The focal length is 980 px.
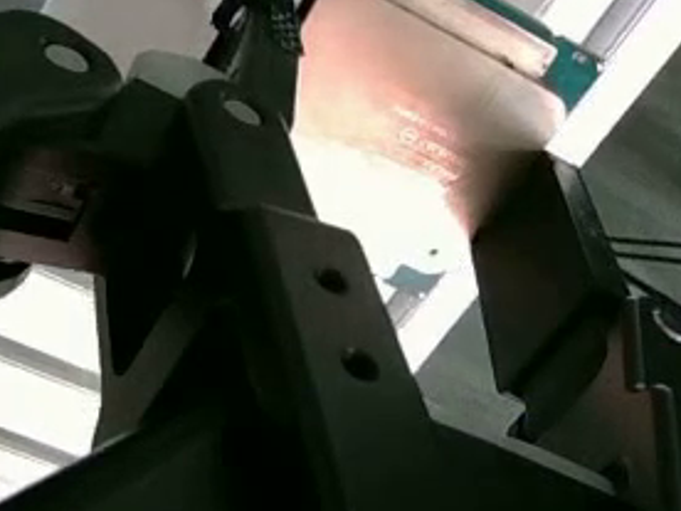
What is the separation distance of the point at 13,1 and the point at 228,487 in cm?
19.2

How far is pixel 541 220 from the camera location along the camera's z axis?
0.483ft

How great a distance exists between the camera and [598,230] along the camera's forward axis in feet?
0.47

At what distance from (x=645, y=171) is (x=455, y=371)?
0.45 meters

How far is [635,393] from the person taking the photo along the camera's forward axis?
107mm

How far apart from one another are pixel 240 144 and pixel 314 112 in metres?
0.04

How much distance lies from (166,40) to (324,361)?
18.1 centimetres

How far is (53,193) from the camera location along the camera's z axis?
106 mm

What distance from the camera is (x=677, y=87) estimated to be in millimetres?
1180

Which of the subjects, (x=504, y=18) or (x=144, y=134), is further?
(x=504, y=18)

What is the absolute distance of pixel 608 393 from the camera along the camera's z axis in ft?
0.37

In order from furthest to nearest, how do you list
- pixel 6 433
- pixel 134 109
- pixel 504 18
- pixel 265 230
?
pixel 6 433
pixel 504 18
pixel 134 109
pixel 265 230

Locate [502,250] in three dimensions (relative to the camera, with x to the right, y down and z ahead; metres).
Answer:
(0.026, -0.001, 0.155)

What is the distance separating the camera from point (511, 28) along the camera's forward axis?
14.4cm

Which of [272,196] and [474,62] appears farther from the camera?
[474,62]

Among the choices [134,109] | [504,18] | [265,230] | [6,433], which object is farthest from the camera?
[6,433]

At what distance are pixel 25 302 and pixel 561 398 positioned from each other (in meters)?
0.22

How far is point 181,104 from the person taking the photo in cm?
11.4

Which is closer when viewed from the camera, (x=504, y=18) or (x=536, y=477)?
(x=536, y=477)

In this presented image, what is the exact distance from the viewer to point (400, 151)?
0.15 m

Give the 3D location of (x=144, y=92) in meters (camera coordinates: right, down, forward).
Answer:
(-0.023, -0.019, 0.115)

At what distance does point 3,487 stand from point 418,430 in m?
0.31

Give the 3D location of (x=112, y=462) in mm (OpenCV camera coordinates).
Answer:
(-17, 15, 74)
